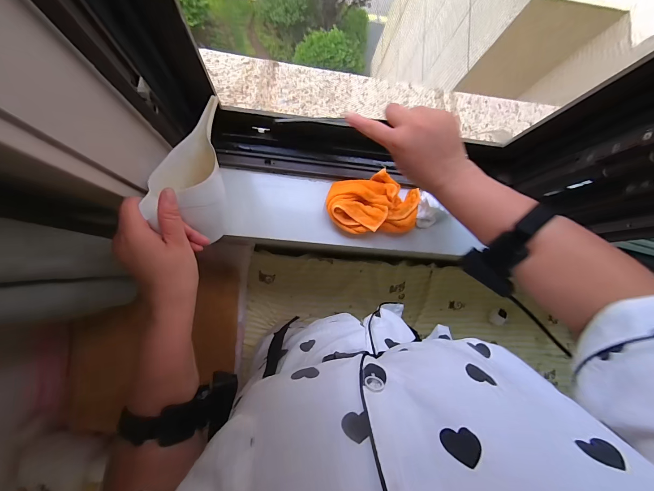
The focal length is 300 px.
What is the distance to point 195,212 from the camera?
0.384 m

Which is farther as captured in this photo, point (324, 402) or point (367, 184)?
point (367, 184)

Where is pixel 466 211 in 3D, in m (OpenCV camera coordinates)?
(0.167, -0.041, 0.355)

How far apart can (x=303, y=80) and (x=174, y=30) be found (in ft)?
1.047

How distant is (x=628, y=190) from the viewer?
380mm

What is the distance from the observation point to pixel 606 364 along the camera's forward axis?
0.251 metres

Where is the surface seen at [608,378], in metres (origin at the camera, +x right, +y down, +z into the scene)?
(0.232, 0.110, 0.247)

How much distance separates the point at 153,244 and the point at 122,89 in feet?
0.533

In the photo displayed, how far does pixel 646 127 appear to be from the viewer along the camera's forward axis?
33.8cm

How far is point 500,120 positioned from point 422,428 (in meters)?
0.647

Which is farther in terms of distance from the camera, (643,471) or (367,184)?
(367,184)

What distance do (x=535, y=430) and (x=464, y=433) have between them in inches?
2.11

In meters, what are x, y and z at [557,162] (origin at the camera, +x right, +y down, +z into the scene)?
(0.355, -0.128, 0.459)

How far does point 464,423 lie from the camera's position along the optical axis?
0.201 meters

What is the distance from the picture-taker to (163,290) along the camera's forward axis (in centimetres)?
30.0

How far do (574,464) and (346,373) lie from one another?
0.153 metres

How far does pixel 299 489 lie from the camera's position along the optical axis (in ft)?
0.576

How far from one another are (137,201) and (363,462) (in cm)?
31.2

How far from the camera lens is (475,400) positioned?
218mm

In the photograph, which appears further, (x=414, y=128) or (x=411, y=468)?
(x=414, y=128)

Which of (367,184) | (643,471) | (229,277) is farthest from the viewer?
(229,277)

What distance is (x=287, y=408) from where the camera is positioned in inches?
8.88

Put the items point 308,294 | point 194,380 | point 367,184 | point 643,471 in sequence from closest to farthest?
1. point 643,471
2. point 194,380
3. point 367,184
4. point 308,294
